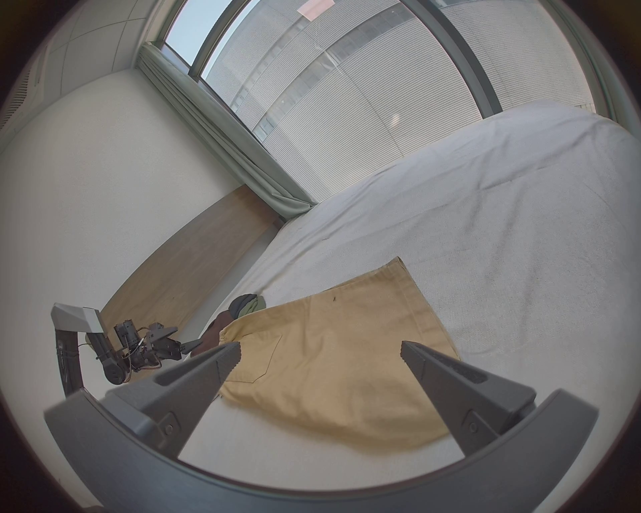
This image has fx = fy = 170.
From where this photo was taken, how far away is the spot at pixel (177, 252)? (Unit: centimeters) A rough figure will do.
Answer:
The camera is 81 centimeters from the spot at pixel (177, 252).
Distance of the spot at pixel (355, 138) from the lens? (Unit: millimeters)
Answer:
I'd say 966 millimeters.
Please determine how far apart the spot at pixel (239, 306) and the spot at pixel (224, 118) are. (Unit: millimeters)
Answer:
~1261 millimeters
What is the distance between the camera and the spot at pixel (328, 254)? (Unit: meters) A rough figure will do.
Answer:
The camera is 0.50 meters from the spot at pixel (328, 254).
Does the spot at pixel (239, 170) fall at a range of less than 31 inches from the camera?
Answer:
no
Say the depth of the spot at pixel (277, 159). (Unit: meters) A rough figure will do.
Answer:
Somewhere near 1.21 meters.
